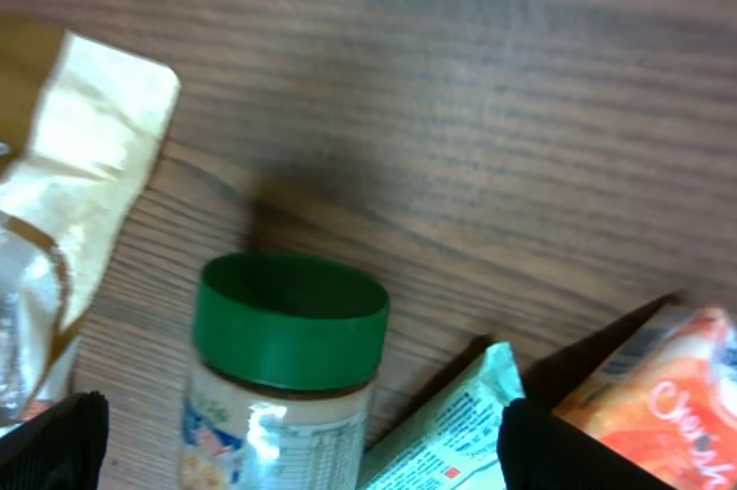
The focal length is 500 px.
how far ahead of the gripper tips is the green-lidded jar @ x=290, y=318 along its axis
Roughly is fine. The green-lidded jar @ x=290, y=318: 2 inches.
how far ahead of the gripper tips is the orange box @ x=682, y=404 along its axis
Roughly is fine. The orange box @ x=682, y=404: 2 inches.
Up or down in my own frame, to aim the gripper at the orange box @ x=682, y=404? The gripper should go down.
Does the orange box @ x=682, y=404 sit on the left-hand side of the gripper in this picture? no
